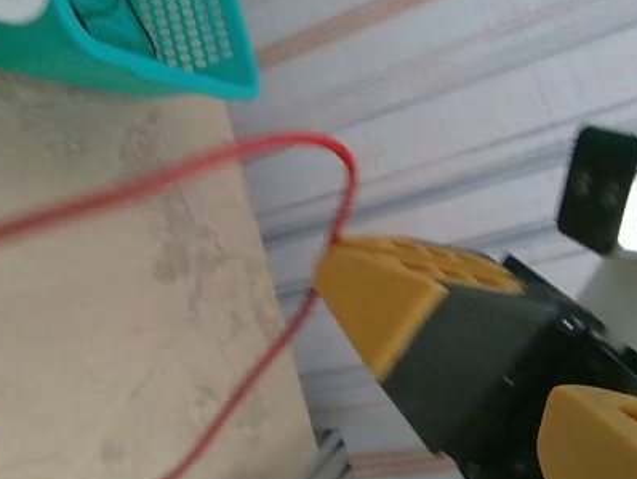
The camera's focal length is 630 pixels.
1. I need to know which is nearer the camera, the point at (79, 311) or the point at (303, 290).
the point at (79, 311)
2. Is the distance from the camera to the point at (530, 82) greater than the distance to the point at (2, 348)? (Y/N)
Y
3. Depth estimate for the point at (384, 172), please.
approximately 75.4 centimeters
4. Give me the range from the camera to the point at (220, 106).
approximately 72.1 centimeters
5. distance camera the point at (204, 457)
approximately 53.2 centimeters
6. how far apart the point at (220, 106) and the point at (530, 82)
approximately 34.7 centimeters
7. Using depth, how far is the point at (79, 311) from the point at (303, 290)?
approximately 39.5 centimeters
